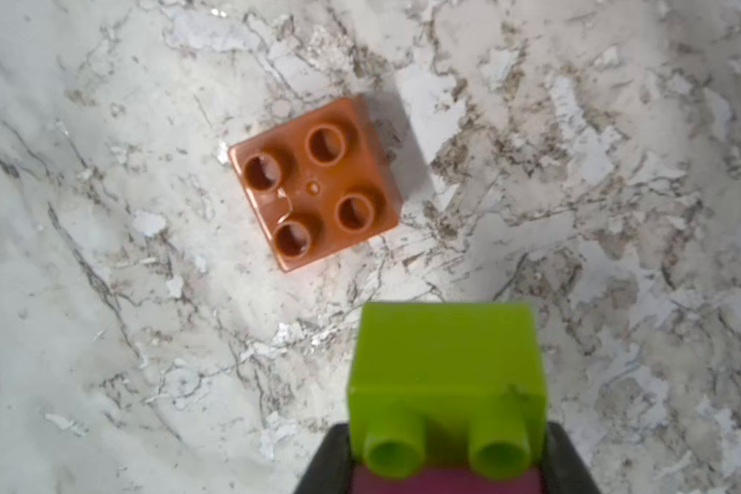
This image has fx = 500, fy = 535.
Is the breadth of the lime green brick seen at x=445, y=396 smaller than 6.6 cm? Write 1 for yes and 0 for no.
1
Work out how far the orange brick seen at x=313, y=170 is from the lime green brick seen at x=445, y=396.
About 6.2 cm, straight-line.
